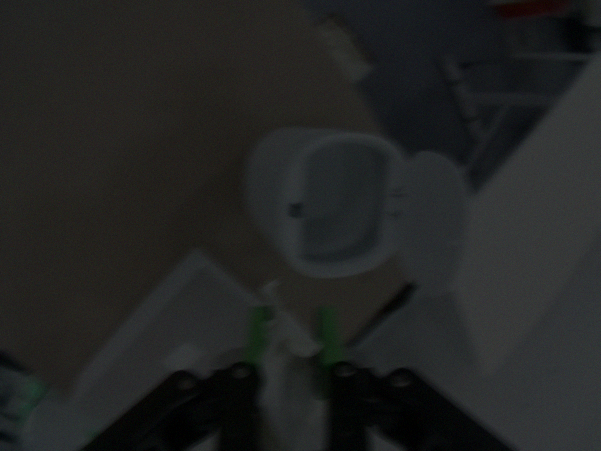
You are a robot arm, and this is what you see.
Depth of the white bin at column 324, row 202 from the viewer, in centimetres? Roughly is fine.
About 42 centimetres.
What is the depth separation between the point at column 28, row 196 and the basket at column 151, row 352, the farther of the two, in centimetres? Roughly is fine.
About 12 centimetres.
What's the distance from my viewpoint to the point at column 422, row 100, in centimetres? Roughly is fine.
About 149 centimetres.
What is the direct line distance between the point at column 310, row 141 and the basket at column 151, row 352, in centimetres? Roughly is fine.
About 35 centimetres.
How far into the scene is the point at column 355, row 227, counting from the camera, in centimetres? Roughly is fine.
About 39 centimetres.
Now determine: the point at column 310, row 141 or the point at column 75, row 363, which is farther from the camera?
The point at column 75, row 363.
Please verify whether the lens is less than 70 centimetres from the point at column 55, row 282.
Yes.
